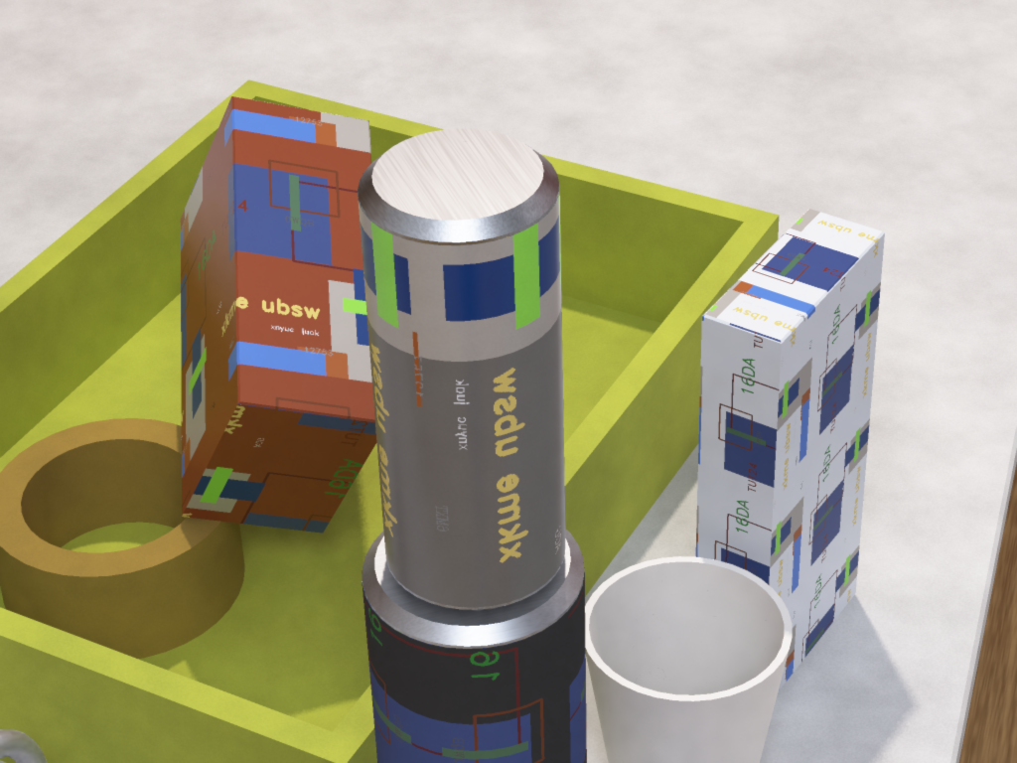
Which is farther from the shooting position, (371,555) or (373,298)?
(371,555)

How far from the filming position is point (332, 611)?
1026mm

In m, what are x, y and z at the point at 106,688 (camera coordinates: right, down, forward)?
(-0.152, 0.116, 0.900)

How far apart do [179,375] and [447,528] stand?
1.719 ft

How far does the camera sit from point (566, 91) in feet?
4.525

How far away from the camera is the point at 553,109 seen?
1.363 meters

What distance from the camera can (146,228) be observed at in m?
1.177

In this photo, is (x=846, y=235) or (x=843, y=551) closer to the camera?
(x=846, y=235)

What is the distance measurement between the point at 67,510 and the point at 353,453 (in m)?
0.164

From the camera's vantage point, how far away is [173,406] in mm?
1145

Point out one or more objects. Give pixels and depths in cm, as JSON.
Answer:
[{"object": "can", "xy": [467, 365], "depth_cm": 62.8}]

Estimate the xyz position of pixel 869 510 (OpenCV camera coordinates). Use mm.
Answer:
(163, 58, 1075)

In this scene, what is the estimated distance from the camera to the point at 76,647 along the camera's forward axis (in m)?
0.908

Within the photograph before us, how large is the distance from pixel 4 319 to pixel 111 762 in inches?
9.96

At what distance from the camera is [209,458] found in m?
0.964

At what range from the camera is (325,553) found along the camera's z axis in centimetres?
105.7

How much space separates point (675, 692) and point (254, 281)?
237 mm

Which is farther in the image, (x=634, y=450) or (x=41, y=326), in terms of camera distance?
(x=41, y=326)
